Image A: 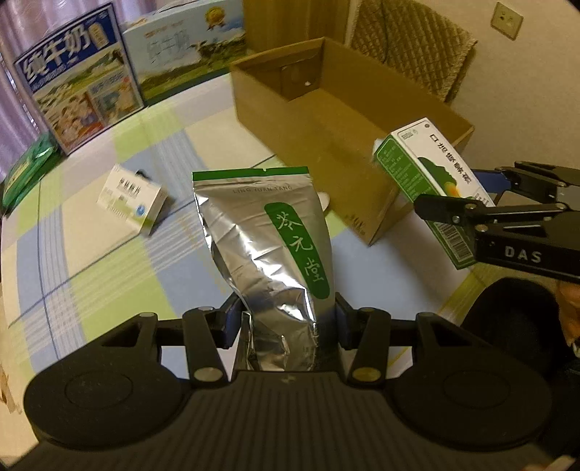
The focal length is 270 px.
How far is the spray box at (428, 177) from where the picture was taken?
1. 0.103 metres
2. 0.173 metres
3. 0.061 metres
2
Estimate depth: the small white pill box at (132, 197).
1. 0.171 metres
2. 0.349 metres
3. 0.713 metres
2
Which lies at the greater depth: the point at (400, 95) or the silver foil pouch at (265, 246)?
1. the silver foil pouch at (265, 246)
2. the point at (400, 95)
2
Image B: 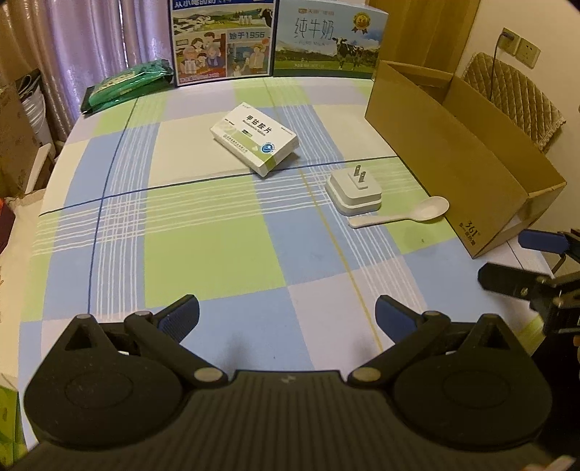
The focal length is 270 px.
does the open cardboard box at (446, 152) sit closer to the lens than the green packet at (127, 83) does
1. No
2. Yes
2
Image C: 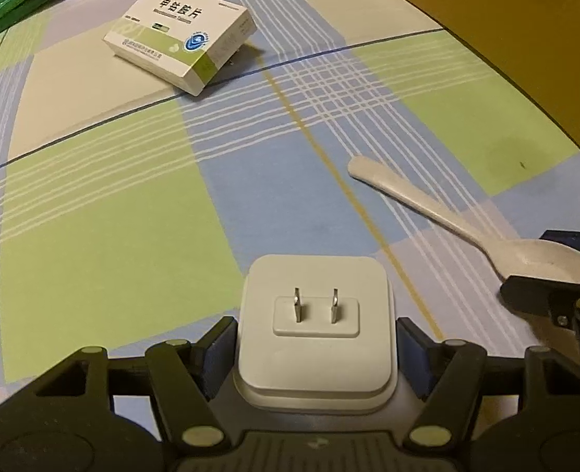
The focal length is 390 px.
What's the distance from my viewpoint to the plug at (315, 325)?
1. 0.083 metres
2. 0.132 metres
2
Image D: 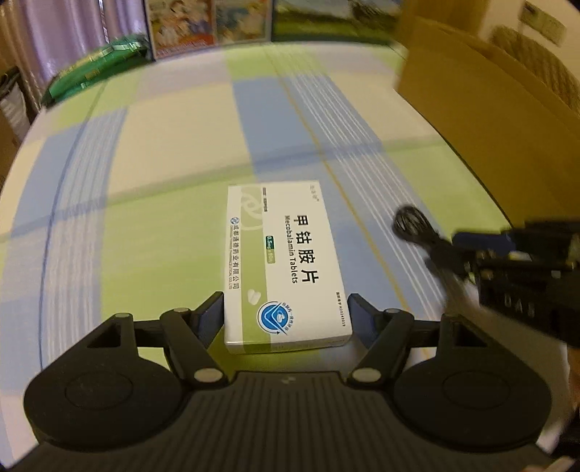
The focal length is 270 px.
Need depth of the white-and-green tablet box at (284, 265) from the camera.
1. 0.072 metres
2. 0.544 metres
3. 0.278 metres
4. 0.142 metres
4
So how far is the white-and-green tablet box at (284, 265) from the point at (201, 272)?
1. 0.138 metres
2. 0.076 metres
2
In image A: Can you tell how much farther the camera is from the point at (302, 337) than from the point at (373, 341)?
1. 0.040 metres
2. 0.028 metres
1
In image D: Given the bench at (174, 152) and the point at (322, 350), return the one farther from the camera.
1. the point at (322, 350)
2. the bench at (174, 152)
2
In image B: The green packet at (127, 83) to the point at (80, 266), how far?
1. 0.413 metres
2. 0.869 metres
1
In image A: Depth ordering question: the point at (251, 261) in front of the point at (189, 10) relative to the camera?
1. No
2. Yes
2
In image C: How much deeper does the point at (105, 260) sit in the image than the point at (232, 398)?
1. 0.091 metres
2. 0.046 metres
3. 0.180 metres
2
